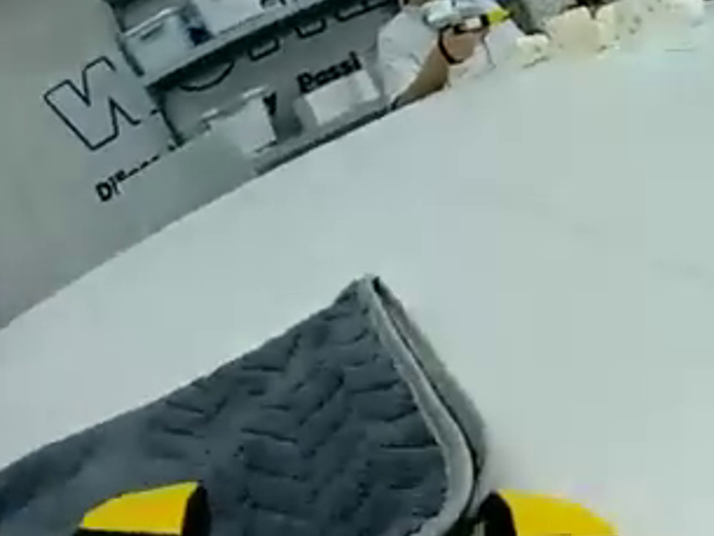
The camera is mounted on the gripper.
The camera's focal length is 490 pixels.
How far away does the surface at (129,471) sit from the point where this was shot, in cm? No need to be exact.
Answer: 20
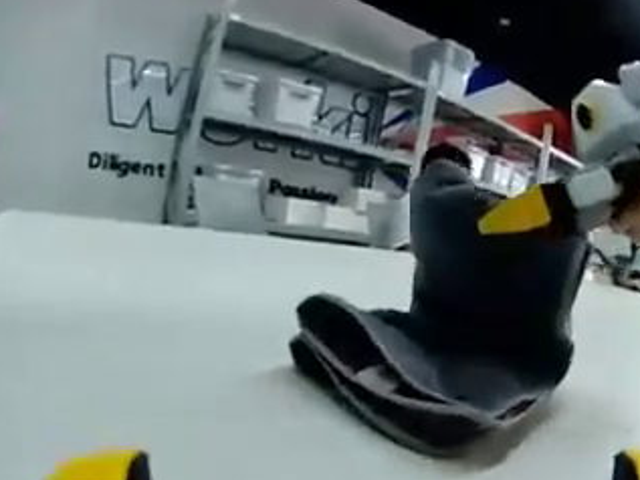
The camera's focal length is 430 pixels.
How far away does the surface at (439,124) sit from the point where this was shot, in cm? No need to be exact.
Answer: 366
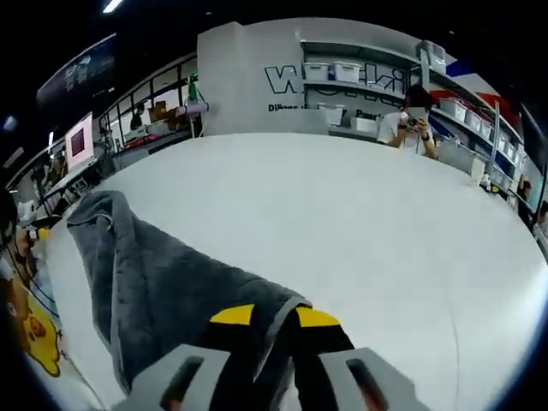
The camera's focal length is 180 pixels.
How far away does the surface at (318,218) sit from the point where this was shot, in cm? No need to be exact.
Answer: 27
